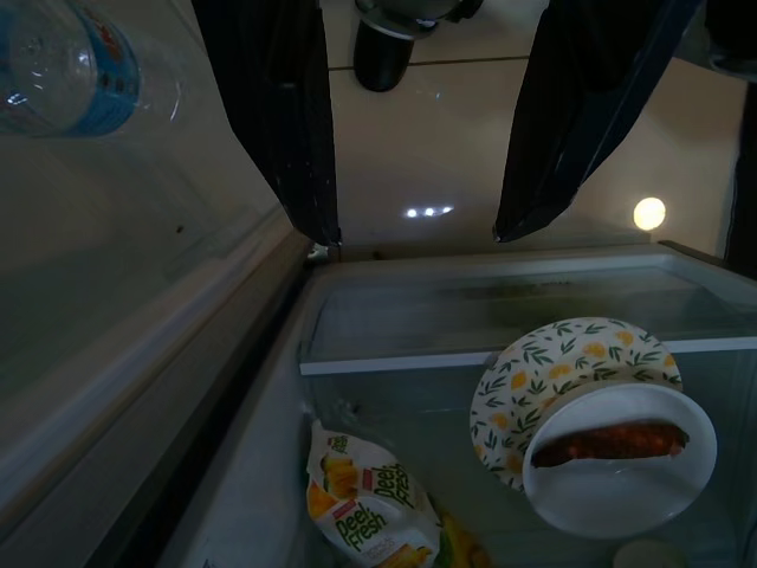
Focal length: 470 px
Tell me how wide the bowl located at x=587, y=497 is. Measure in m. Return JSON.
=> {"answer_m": 0.121}
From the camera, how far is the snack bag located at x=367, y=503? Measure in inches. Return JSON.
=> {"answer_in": 10.6}
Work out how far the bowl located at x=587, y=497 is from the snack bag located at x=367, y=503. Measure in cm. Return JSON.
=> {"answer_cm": 15.6}
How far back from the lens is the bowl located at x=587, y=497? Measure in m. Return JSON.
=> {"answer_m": 0.317}
